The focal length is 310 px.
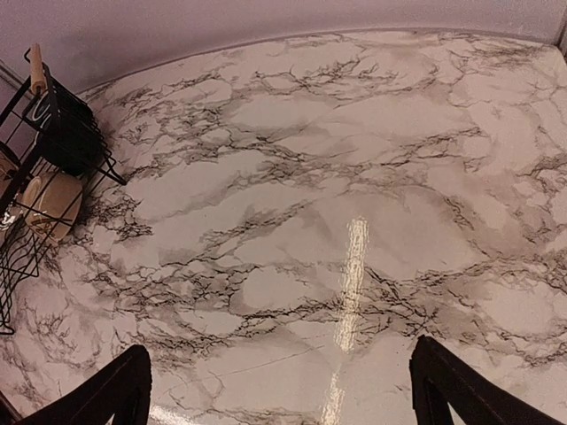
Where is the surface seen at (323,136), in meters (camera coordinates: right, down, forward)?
(0.053, -0.082, 0.333)

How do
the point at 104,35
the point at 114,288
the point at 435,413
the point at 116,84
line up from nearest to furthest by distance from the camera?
the point at 435,413, the point at 114,288, the point at 104,35, the point at 116,84

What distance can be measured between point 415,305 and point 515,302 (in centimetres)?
9.9

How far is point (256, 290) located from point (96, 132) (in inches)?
14.40

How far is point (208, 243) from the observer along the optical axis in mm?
328

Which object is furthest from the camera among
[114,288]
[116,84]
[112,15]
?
[116,84]

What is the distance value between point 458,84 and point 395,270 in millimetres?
239

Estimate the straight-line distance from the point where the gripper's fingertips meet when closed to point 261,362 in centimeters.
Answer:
19.4

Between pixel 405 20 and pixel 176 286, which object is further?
pixel 405 20

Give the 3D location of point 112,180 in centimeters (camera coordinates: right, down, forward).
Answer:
(-25.3, -4.6, 42.5)

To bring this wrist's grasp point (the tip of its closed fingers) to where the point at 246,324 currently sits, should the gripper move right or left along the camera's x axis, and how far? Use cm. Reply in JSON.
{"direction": "left", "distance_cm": 2.9}

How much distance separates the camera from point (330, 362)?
246mm

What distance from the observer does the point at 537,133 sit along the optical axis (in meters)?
0.250

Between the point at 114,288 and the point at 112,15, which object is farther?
the point at 112,15

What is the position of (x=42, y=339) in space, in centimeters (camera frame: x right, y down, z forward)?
(-38.1, 21.1, 36.5)

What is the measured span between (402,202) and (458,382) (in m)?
0.233

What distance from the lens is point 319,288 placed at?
0.274m

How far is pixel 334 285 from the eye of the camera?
27.1 centimetres

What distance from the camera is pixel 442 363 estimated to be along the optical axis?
7.3 cm

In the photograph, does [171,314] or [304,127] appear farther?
[304,127]

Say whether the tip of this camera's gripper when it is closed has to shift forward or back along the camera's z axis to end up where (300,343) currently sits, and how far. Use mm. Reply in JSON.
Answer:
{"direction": "forward", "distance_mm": 167}

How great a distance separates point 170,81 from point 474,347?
555mm

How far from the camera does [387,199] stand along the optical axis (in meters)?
0.284

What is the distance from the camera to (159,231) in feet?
1.171

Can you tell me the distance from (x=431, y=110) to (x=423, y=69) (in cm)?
6.8

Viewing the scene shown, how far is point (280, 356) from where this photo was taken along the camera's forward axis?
0.261 metres

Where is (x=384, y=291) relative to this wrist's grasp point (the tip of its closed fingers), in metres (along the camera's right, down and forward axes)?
(0.095, 0.021, 0.161)
